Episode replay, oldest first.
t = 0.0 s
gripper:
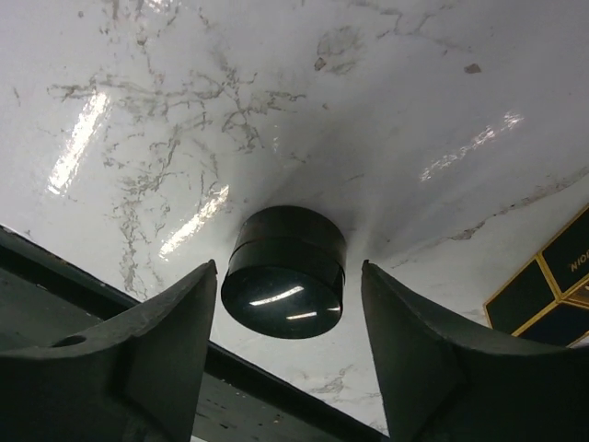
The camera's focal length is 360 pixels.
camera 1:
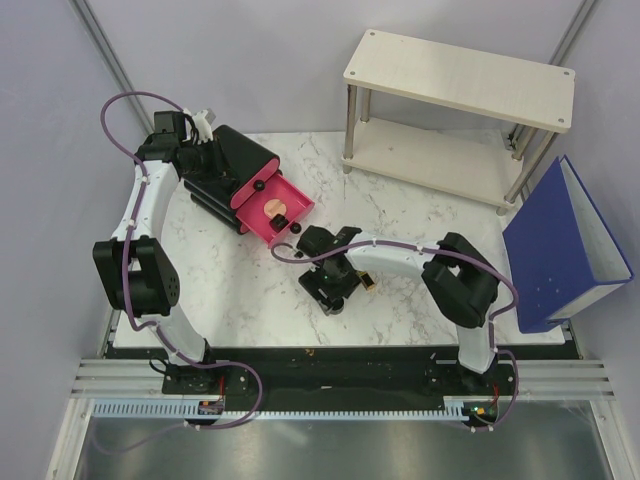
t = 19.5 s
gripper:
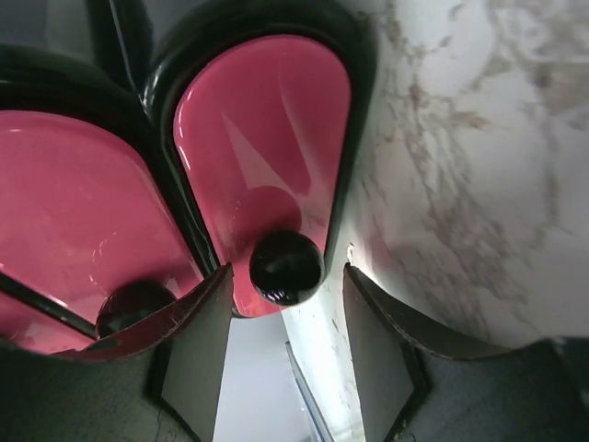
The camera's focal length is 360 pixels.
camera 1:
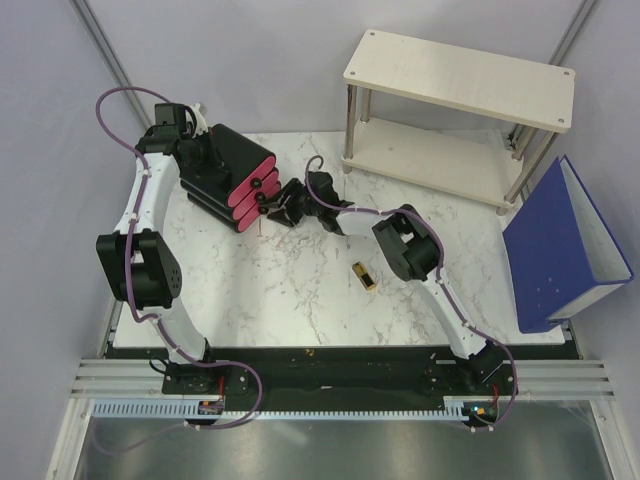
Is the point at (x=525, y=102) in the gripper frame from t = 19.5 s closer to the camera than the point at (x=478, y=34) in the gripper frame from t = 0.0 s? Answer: yes
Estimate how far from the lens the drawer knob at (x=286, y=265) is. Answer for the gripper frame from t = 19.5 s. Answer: 13.5 centimeters
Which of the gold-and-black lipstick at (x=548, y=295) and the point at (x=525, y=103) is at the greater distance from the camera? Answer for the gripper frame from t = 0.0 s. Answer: the gold-and-black lipstick at (x=548, y=295)
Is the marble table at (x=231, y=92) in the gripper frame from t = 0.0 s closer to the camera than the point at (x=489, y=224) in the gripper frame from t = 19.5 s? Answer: no
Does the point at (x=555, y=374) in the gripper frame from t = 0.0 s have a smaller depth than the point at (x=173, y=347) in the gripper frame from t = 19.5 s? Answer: yes
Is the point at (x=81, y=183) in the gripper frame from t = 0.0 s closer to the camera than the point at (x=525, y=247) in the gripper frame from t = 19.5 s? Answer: no
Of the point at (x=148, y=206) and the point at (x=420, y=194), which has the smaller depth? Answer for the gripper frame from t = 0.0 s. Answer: the point at (x=420, y=194)
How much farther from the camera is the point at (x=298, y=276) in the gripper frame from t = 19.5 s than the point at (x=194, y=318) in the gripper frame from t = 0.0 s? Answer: 2.0 centimeters
